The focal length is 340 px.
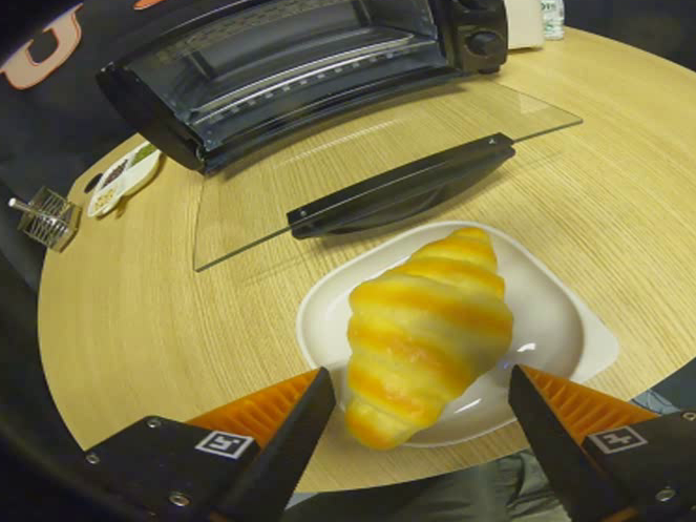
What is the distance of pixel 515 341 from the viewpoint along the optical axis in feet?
0.518

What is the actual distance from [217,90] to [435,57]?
277 millimetres

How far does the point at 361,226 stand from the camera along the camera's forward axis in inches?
8.01

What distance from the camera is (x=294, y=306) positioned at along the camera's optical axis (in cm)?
21.5

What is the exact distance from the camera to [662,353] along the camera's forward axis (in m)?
0.121

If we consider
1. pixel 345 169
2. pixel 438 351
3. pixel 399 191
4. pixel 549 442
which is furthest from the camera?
pixel 345 169

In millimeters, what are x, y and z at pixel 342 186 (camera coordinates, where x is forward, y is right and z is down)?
(258, -5, -65)

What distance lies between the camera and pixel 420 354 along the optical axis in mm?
126

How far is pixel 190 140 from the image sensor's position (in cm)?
30.1

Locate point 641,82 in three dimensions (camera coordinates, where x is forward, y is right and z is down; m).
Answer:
(0.228, 0.317, -0.241)

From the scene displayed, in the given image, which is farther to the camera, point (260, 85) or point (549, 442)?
point (260, 85)

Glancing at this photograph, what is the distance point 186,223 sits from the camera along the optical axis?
0.308m

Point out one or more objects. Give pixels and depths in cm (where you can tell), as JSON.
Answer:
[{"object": "wire holder", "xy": [47, 218]}, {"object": "white plate", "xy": [560, 329], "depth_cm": 15.2}, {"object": "black toaster oven", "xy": [307, 56]}, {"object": "dark handle", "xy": [401, 187], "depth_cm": 18.8}, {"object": "small dish", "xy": [122, 176]}, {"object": "golden croissant", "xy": [427, 329], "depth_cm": 12.9}]

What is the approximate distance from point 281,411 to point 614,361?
164 mm

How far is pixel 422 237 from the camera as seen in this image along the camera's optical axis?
20.4 cm

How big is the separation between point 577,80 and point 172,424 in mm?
437

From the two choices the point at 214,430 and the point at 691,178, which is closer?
the point at 214,430
